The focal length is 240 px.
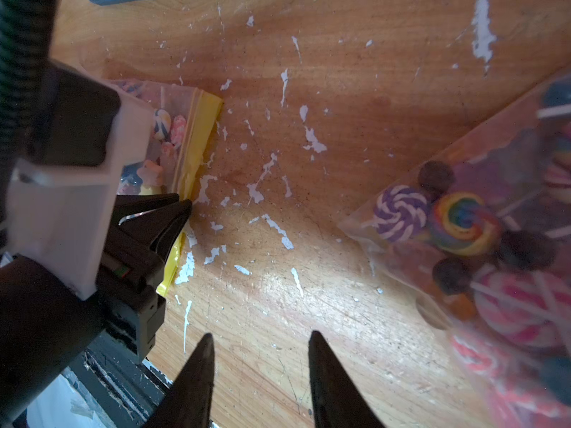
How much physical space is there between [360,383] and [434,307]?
7.1 cm

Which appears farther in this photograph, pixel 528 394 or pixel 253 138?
pixel 253 138

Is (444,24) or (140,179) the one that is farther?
(140,179)

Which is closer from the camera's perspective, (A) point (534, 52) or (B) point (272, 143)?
(A) point (534, 52)

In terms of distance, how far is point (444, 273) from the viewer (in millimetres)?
113

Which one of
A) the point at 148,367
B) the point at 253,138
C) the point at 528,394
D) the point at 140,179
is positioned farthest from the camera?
the point at 148,367

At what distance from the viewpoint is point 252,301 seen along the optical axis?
0.616ft

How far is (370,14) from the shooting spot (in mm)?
140

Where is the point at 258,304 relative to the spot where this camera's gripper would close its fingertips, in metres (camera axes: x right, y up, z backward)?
(-0.013, -0.016, -0.090)

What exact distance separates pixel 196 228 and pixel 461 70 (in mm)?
203

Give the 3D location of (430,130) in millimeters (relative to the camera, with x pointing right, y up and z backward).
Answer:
(74, 41, -132)

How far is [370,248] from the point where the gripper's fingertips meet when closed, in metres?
0.07

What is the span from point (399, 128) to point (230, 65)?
0.13m

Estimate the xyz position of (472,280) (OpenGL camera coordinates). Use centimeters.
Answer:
(7.7, -2.6, -10.8)

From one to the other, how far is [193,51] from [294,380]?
10.20 inches

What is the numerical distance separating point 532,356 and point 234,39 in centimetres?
23.4

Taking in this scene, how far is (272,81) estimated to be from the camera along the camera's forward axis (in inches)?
6.62

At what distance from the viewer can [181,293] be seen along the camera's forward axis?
0.23m

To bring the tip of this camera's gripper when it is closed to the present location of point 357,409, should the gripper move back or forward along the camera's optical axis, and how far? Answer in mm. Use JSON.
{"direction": "back", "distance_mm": 32}

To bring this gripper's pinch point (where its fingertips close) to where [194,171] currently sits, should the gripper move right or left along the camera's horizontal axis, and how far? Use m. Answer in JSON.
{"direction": "left", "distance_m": 0.073}

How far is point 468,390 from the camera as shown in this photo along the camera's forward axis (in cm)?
13.2

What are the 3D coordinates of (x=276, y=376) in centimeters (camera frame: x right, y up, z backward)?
(-0.8, -11.3, -18.2)

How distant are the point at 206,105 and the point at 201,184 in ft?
0.20

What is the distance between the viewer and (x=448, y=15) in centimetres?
12.5

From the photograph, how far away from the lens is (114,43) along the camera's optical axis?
0.25 metres

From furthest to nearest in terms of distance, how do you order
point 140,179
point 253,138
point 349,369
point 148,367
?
point 148,367
point 140,179
point 253,138
point 349,369

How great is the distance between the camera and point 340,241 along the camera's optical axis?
156mm
